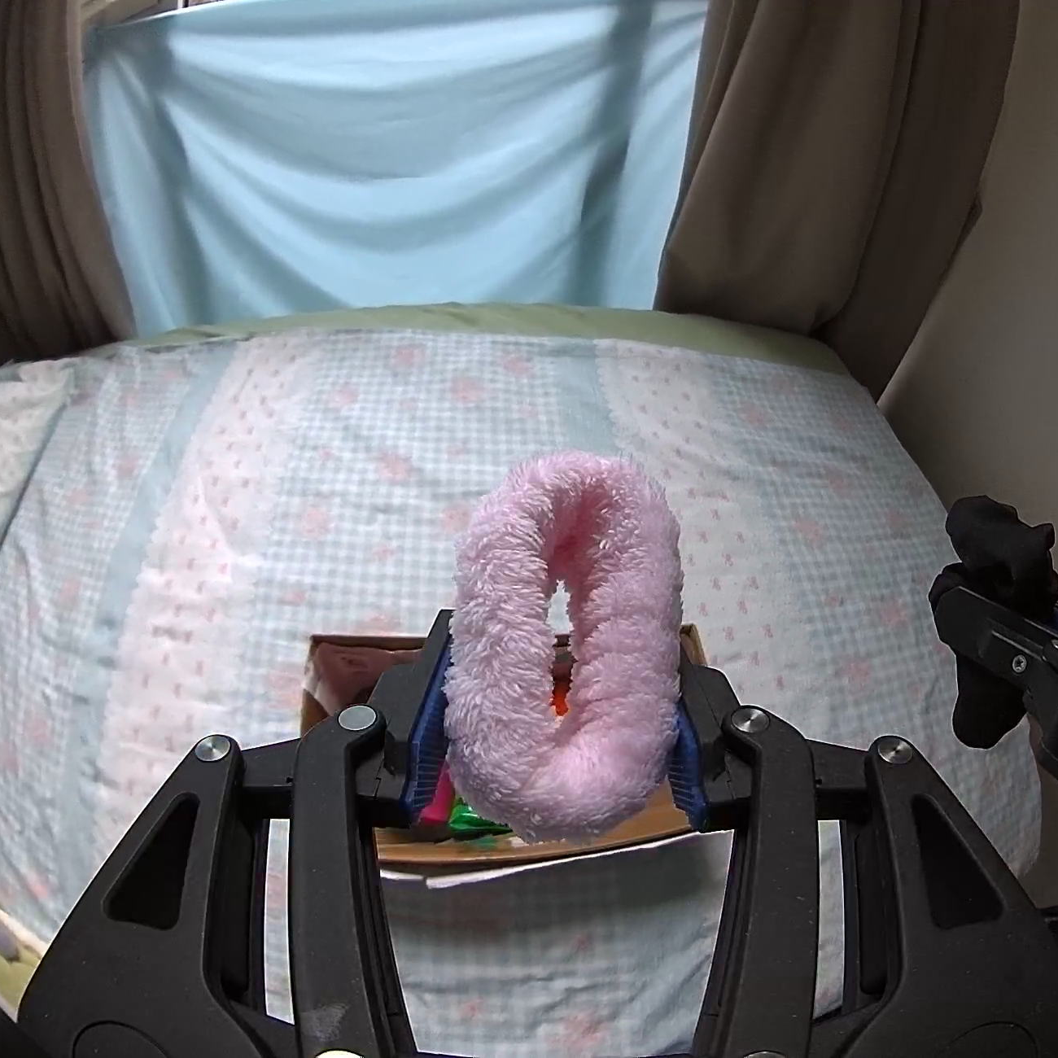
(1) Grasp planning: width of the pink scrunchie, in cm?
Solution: Around 4.1 centimeters
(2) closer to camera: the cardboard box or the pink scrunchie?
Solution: The pink scrunchie
